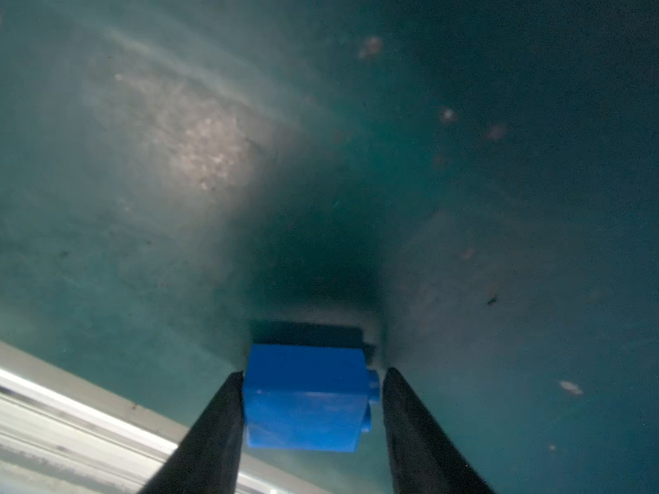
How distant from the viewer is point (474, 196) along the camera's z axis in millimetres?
74

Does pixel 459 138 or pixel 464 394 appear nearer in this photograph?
pixel 459 138

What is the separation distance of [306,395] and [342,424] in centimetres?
1.7

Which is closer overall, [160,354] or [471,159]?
[471,159]

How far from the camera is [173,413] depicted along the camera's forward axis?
0.376ft

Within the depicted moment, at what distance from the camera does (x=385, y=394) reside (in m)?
0.091

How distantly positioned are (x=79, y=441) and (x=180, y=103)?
15.3 centimetres

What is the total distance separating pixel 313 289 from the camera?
8.6cm

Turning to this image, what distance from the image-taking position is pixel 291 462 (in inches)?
5.54

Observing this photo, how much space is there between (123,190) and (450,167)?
8.2 centimetres

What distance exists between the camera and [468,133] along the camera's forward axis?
6.6 centimetres

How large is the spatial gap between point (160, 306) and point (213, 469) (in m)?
0.045

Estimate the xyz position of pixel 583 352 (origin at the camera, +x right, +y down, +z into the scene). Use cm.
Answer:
(8.9, 3.5, 10.8)

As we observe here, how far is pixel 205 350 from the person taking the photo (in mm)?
96

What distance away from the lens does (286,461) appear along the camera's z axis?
0.139 m

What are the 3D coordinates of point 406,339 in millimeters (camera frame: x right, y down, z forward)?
(26, 30, 100)

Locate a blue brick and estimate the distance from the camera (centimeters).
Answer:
(304, 397), 8.4 centimeters

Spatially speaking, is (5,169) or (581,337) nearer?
(5,169)
